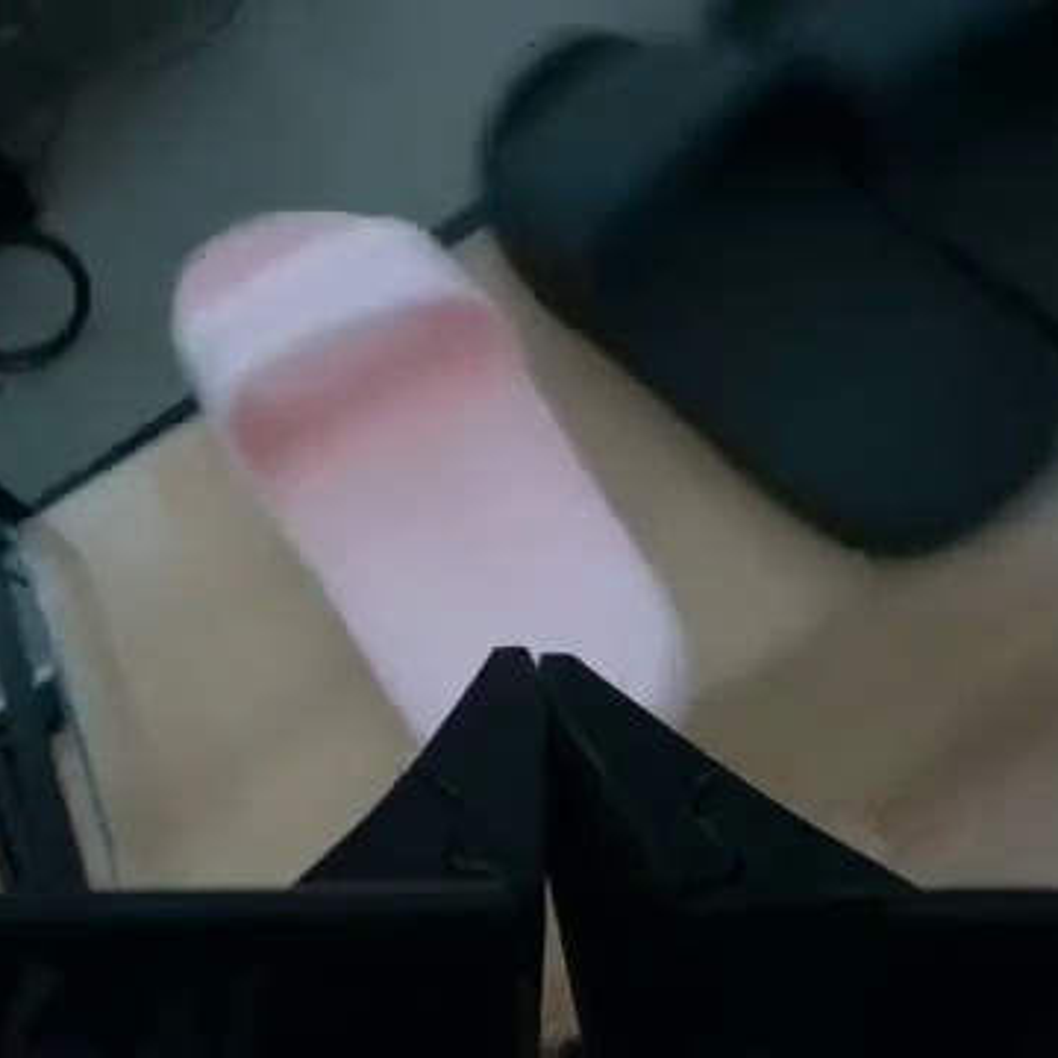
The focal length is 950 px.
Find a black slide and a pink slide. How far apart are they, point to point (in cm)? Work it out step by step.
Black slide: pixel (697, 236), depth ≈ 29.7 cm
Pink slide: pixel (354, 357), depth ≈ 28.7 cm
Offset in the image plane ≈ 11.4 cm
Depth offset = 29.7 - 28.7 = 1.0 cm
Distance = sqrt(offset in the image plane^2 + depth offset^2) = sqrt(11.4^2 + 1.0^2) = 11.4 cm
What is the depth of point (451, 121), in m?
1.913
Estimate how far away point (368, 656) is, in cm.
27.1
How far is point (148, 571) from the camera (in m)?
0.337
